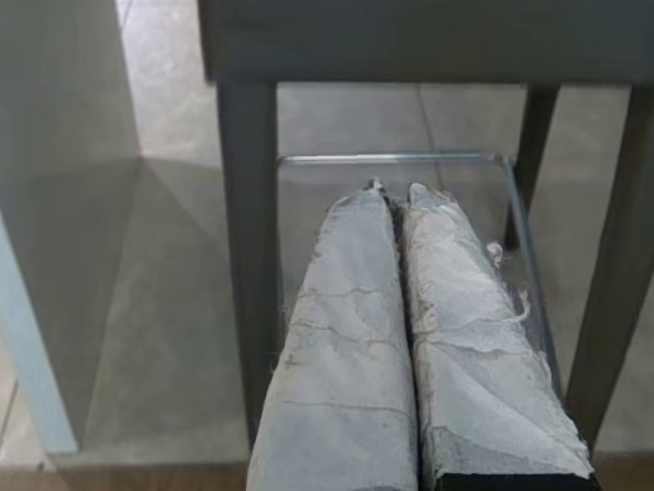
From the camera, how far is the surface at (84,20)?
roughly 1.05 m
How much distance separates the camera from the surface at (579,245)?
roughly 1.30 m
How far away from the viewer does the surface at (450,108) sit?
roughly 1.59 m
Identify the one closer to the camera: the surface at (350,126) or the surface at (626,448).
the surface at (626,448)
dist the surface at (626,448) to the surface at (84,283)?
roughly 0.71 m
